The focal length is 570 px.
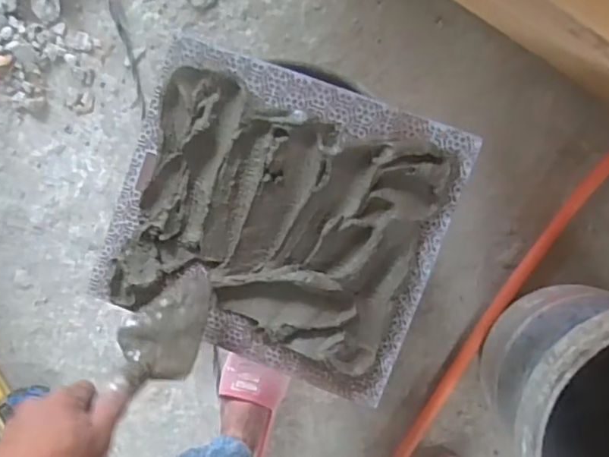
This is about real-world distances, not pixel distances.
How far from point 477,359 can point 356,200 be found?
0.447 metres

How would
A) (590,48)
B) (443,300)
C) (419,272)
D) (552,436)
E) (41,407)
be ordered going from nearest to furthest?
(41,407) < (419,272) < (590,48) < (552,436) < (443,300)

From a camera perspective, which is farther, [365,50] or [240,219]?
[365,50]

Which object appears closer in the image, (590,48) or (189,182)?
(189,182)

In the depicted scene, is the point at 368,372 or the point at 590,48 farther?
the point at 590,48

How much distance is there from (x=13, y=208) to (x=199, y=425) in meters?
0.482

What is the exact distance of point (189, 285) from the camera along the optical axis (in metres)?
0.571

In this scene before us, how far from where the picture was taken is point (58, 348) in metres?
0.958

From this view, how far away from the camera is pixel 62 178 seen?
0.948 meters

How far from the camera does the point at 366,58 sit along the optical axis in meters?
0.914

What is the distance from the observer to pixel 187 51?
59.5cm

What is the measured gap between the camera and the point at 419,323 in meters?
0.922

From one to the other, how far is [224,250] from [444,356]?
46.7 centimetres

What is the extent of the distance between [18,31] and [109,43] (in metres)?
0.151

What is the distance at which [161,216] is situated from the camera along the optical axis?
23.92 inches

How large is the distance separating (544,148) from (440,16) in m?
0.259

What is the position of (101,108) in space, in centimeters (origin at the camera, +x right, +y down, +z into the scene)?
(-33.8, -20.0, 93.9)

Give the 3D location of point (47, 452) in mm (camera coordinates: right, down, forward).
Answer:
(-177, 155, 388)

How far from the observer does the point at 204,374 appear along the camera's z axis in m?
0.952

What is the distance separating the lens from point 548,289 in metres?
0.863

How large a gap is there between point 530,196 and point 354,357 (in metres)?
0.463

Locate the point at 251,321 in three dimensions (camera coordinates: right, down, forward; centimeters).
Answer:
(-5.6, 9.7, 60.0)

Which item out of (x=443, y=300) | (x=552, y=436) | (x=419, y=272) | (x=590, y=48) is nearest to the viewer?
(x=419, y=272)
